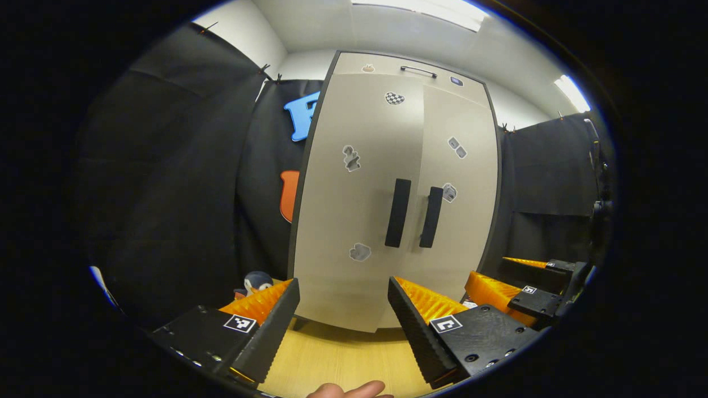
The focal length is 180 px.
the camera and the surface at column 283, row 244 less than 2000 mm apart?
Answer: Yes
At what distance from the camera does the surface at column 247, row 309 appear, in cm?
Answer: Maybe 7.6 cm.
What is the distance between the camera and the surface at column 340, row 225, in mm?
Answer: Around 360 mm.
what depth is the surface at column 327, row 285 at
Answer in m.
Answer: The depth is 0.366 m.
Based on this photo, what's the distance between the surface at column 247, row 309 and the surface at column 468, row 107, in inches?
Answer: Just about 23.3 in.
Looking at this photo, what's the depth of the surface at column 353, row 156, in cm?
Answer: The camera is 35.5 cm from the surface at column 353, row 156.
